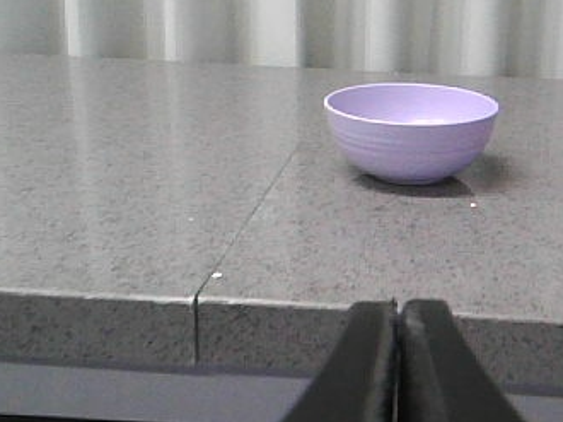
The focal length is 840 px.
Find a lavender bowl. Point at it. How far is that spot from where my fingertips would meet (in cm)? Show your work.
Where the fingertips would meet: at (402, 361), depth ≈ 12.0 cm
Lavender bowl: at (405, 134), depth ≈ 58.2 cm
Forward = object depth − fingertip depth = 58.2 − 12.0 = 46.2 cm
Right of the fingertips ≈ 0.2 cm
Down from the fingertips ≈ -4.1 cm
Total distance = √(forward² + right² + down²) = √(46.2² + 0.2² + (-4.1)²) = 46.4 cm
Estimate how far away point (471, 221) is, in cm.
56.8
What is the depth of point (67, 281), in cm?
46.6
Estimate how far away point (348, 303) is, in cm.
44.7
